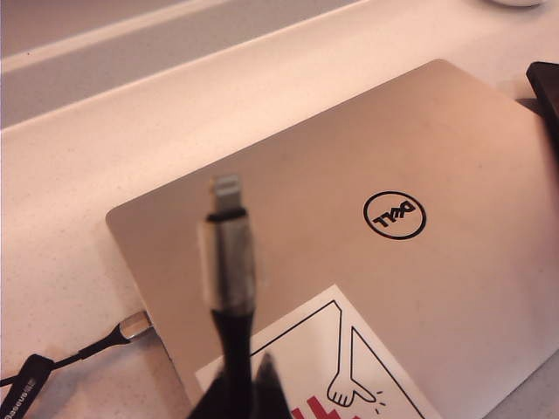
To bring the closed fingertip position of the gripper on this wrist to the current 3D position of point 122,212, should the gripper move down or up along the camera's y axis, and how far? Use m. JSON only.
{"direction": "up", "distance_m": 0.037}

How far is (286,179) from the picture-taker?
284mm

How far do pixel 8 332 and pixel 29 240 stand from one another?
2.69 inches

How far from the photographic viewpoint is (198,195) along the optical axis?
0.910 ft

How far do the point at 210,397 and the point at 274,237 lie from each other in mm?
176

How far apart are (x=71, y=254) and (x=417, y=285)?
0.23 meters

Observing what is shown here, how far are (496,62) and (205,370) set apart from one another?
0.39 metres

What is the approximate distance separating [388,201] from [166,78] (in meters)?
0.26

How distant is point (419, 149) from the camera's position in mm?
299

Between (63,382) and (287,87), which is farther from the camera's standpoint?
(287,87)

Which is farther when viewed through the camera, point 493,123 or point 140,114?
point 140,114

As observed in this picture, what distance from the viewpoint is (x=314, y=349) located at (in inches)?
8.28

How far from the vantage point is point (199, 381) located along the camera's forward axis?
0.664ft

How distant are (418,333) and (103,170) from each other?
0.27 m

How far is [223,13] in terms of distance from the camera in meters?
0.40

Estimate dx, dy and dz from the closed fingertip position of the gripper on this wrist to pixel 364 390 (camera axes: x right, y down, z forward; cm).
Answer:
(4.8, 5.2, 10.3)

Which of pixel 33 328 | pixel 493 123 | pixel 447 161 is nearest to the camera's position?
pixel 33 328

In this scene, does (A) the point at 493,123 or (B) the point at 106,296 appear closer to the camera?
(B) the point at 106,296

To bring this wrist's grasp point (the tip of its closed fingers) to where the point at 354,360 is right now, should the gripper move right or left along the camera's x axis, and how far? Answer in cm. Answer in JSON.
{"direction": "right", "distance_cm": 4.4}

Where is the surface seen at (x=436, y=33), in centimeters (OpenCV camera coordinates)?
(16.3, -19.4, 43.6)

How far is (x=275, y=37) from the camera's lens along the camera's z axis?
44.0cm

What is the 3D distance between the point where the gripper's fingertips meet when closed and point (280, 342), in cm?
12.3

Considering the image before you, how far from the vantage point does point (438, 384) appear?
19.9 centimetres

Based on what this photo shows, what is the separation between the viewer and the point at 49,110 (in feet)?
1.21

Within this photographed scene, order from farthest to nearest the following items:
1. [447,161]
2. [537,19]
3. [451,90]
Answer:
[537,19] → [451,90] → [447,161]

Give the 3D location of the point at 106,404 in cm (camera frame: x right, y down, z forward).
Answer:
(-9.8, 10.5, 21.6)

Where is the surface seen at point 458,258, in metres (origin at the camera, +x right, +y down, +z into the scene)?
(0.104, 0.029, 0.241)
